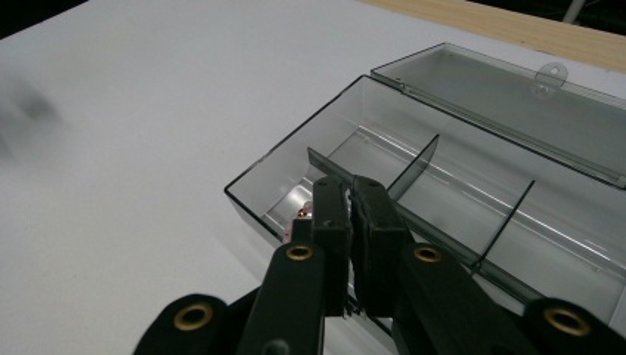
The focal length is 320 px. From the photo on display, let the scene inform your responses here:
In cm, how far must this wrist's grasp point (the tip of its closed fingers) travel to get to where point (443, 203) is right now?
11.3

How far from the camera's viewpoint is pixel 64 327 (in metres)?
0.187

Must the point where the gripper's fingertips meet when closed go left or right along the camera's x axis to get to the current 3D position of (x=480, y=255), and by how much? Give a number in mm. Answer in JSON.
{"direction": "right", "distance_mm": 80}

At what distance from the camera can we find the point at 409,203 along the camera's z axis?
0.200 meters

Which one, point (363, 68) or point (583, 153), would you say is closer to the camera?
point (583, 153)

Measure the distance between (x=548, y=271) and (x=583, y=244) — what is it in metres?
0.027

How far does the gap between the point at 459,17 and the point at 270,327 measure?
414 millimetres

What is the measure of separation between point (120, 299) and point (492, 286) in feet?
0.691

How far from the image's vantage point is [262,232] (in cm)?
17.5

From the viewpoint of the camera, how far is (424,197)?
0.202m

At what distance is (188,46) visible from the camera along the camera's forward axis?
0.353 metres

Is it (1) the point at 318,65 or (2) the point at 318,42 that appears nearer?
(1) the point at 318,65

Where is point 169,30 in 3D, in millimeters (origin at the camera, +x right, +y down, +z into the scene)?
(-172, -176, 383)

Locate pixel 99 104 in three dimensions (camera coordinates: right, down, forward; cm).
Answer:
(-20.9, -7.2, 31.3)

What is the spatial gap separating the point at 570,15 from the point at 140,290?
1633 mm

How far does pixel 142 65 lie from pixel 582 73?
0.410 meters

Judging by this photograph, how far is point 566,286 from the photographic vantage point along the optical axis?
6.39 inches

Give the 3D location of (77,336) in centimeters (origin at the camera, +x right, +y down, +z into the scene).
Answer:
(-13.5, 9.1, 18.3)

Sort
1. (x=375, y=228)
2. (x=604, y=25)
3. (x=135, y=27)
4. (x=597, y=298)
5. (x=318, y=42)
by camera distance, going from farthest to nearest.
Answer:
(x=604, y=25) → (x=135, y=27) → (x=318, y=42) → (x=597, y=298) → (x=375, y=228)

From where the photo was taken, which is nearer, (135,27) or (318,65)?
(318,65)

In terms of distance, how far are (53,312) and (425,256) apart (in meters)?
0.229

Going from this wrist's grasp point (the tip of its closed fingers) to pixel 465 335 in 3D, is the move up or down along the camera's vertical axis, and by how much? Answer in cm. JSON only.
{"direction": "down", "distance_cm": 1.7}

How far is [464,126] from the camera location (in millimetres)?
188

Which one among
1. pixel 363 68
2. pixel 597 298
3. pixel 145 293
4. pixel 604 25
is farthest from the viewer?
pixel 604 25

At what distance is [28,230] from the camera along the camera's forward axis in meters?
0.233

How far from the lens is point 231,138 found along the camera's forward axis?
0.259m

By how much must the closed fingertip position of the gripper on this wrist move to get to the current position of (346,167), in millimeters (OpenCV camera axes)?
(15, -13, 112)
